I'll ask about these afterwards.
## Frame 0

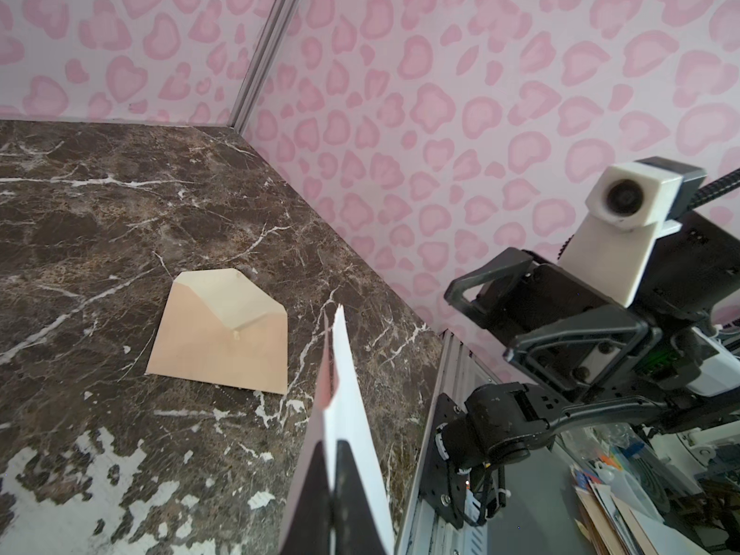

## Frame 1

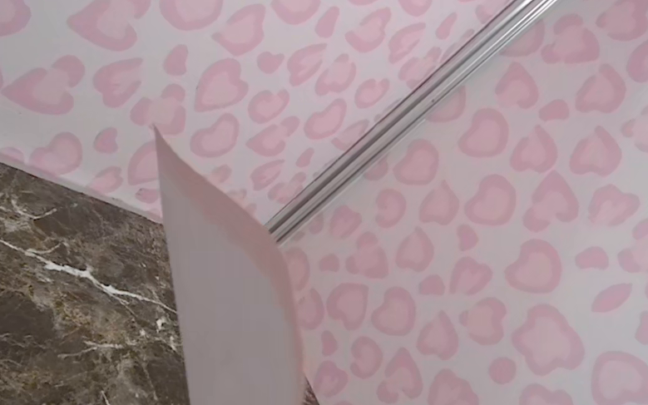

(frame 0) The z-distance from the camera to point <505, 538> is 48.5cm.
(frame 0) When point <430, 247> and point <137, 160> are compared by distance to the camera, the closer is point <137, 160>.
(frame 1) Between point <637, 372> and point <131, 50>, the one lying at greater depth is point <637, 372>.
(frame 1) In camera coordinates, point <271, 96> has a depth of 75.9cm.
